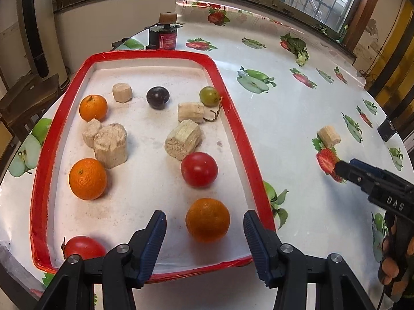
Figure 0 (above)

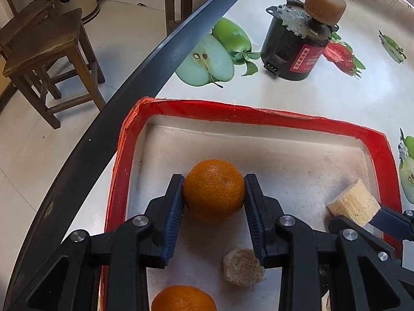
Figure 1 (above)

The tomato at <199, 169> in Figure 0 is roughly 3.1cm across.
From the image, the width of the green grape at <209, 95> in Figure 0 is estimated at 2.7cm.
